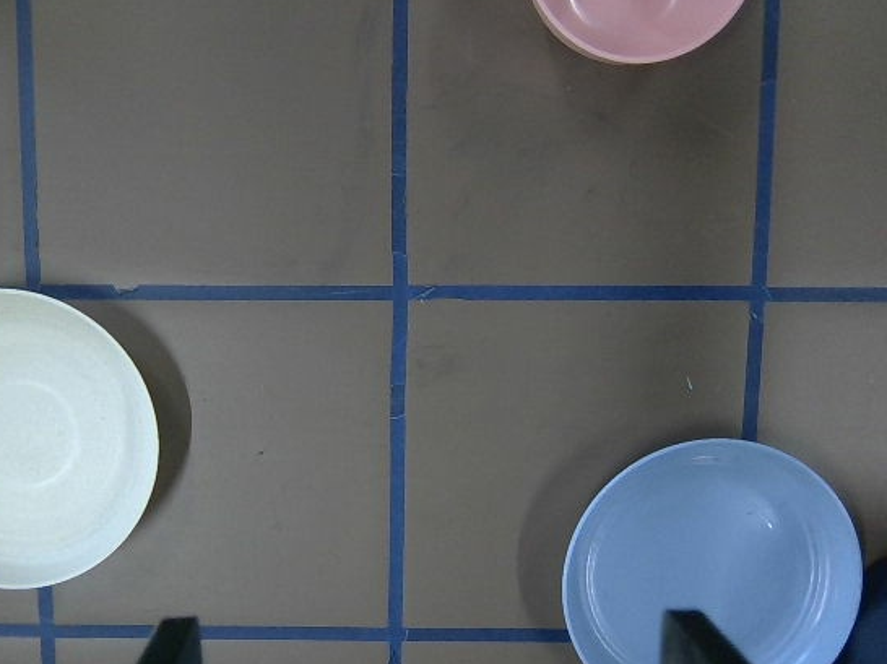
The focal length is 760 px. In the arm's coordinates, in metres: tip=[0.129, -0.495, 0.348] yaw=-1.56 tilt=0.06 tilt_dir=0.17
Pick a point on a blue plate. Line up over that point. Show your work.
Blue plate: at (722, 528)
Spot straight below the gripper: (395, 418)
Gap right in the image: about 0.221 m
Gap up in the image: about -0.079 m
Image right, in the arm's axes = (cos(yaw), sin(yaw)) = (cos(-1.56), sin(-1.56)) = (0.011, -1.000)
Image up, in the arm's axes = (-sin(yaw), cos(yaw)) = (1.000, 0.011)
Move = gap right * image right + gap up * image up = 0.221 * (0.011, -1.000) + (-0.079) * (1.000, 0.011) = (-0.077, -0.222) m
New position = tip + move = (0.129, -0.495) + (-0.077, -0.222) = (0.052, -0.717) m
Distance to move = sqrt((-0.077)^2 + (-0.222)^2) = 0.235 m
Lined up before the move (within 0.02 m)? 0.235 >= 0.02, so no
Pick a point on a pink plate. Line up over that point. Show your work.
Pink plate: at (624, 17)
Spot straight below the gripper: (395, 418)
Gap right in the image: about 0.151 m
Gap up in the image: about 0.256 m
Image right, in the arm's axes = (cos(yaw), sin(yaw)) = (cos(-1.56), sin(-1.56)) = (0.011, -1.000)
Image up, in the arm's axes = (-sin(yaw), cos(yaw)) = (1.000, 0.011)
Move = gap right * image right + gap up * image up = 0.151 * (0.011, -1.000) + 0.256 * (1.000, 0.011) = (0.258, -0.148) m
New position = tip + move = (0.129, -0.495) + (0.258, -0.148) = (0.387, -0.643) m
Distance to move = sqrt(0.258^2 + (-0.148)^2) = 0.297 m
Lined up before the move (within 0.02 m)? 0.297 >= 0.02, so no
